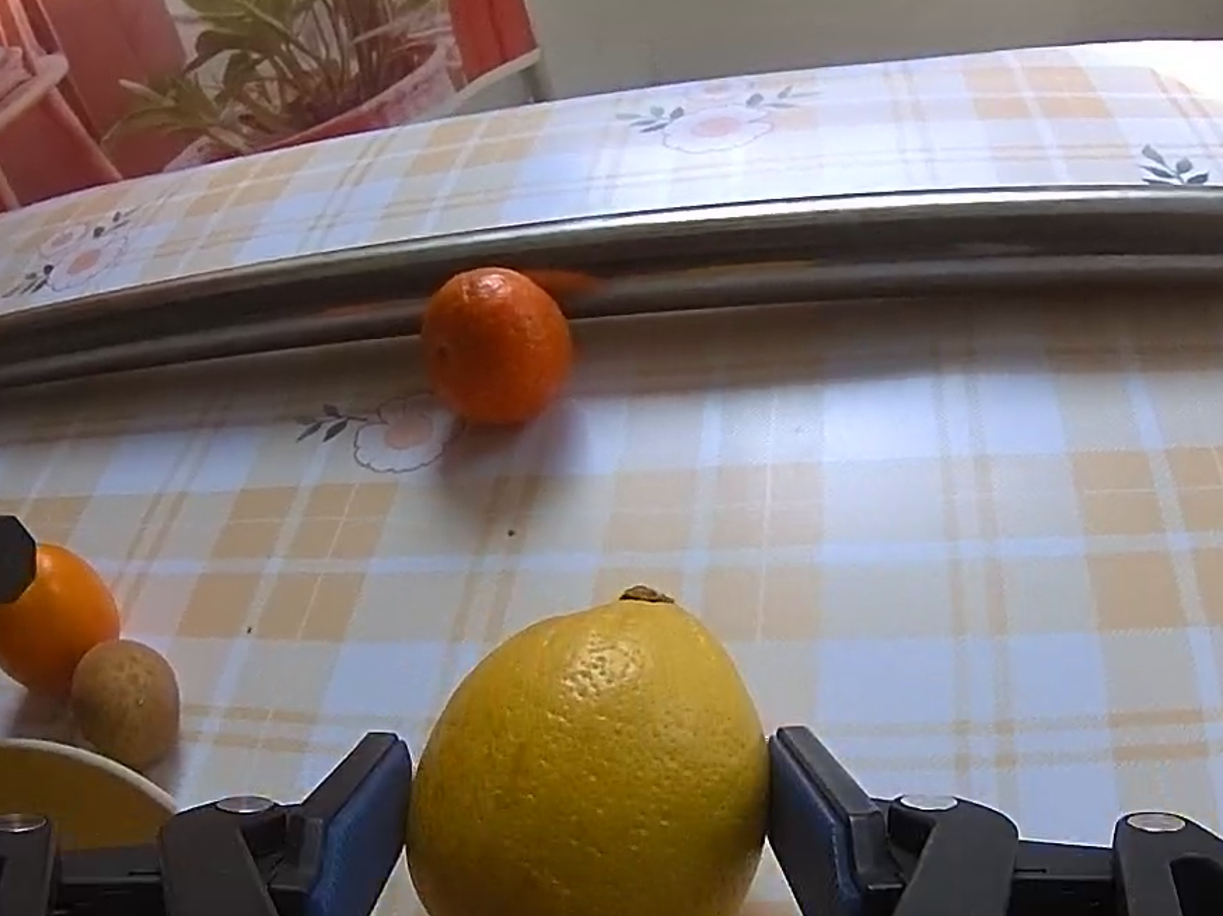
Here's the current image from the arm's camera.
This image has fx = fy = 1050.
> Width of the mandarin please. Tell me briefly.
Best guess: 1.5 inches.
> Find which of the steel tube and the yellow bowl lies farther from the camera. Answer in a sentence.
It's the steel tube.
> which one is more distant the mandarin or the big yellow lemon
Answer in a sentence.
The mandarin, it's more distant.
> From the camera, how far is the small brown round fruit? Tell me briefly.
Roughly 8.4 inches.
